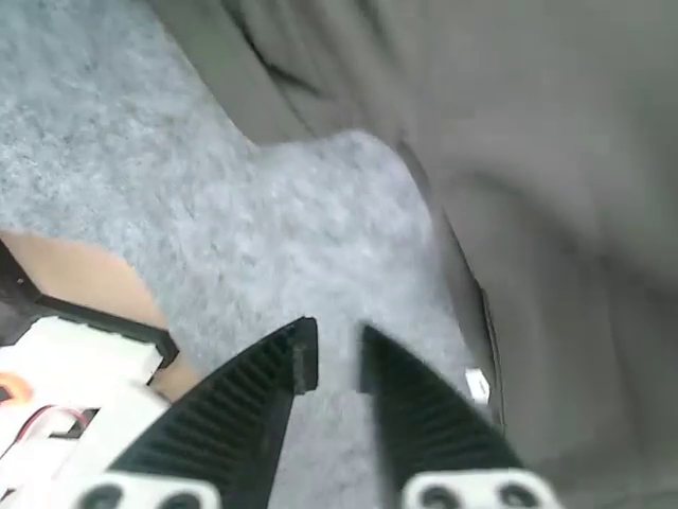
Ranking point (194, 79) and point (191, 245) by distance from the camera, which comes out farther?
Point (191, 245).

Ranking point (131, 406) and point (439, 263) by distance from the camera, which comes out farther?
Point (131, 406).

Ranking point (137, 125) and point (264, 308) by distance from the camera, which comes out farther?
Point (264, 308).

Point (455, 481) is less than 4 cm from camera, true? Return a boolean.
False

Not the pixel distance, the real one: how far is point (455, 481) from point (137, 125)?
14.4 cm.

